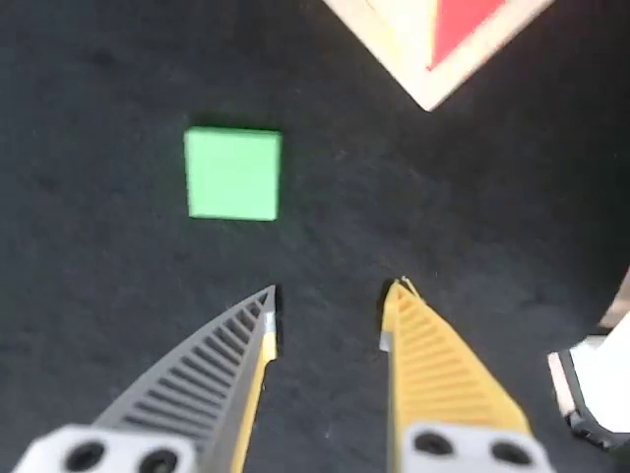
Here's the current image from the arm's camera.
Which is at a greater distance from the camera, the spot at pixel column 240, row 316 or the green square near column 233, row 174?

The green square near column 233, row 174, it's more distant.

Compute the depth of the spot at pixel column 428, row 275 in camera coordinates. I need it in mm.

207 mm.

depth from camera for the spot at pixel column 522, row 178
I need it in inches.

It's roughly 7.4 in from the lens.

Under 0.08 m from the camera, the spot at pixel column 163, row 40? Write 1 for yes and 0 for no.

0

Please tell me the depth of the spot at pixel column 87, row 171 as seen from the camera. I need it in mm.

About 184 mm from the camera.

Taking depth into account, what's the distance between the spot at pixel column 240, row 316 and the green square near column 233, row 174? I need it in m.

Estimated: 0.074 m.

